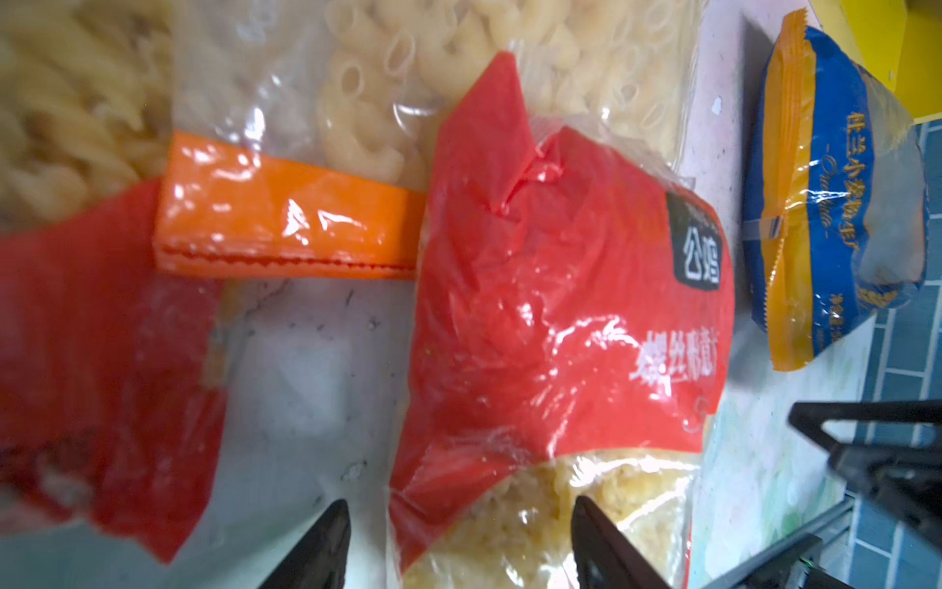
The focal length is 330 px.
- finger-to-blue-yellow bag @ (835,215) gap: 25.9cm
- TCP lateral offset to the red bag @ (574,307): 2.9cm to the right
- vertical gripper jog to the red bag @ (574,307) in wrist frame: 5.5cm up
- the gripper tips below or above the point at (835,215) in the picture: below
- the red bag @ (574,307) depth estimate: 7.9cm
